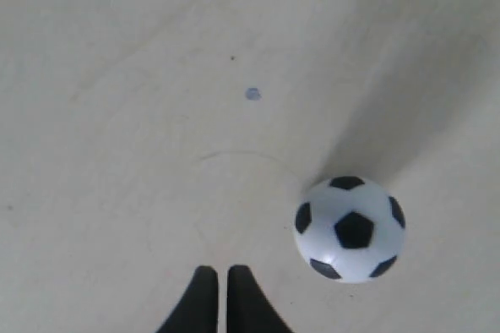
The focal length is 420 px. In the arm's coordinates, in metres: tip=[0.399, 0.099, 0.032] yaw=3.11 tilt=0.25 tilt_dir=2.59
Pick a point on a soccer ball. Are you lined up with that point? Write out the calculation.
Soccer ball: at (350, 229)
Going straight down, the gripper lands at: (206, 231)
Offset right in the image ~ 0.038 m
Offset up in the image ~ 0.016 m
Image right, in the arm's axes = (cos(yaw), sin(yaw)) = (cos(3.11), sin(3.11)) = (-1.000, 0.032)
Image up, in the arm's axes = (-sin(yaw), cos(yaw)) = (-0.032, -1.000)
Move = offset right * image right + offset up * image up = 0.038 * (-1.000, 0.032) + 0.016 * (-0.032, -1.000) = (-0.039, -0.015) m
Target = tip + move = (0.399, 0.099) + (-0.039, -0.015) = (0.360, 0.084) m
Length of the move = sqrt((-0.039)**2 + (-0.015)**2) = 0.042 m
Lined up (within 0.02 m)? 0.042 >= 0.02, so no
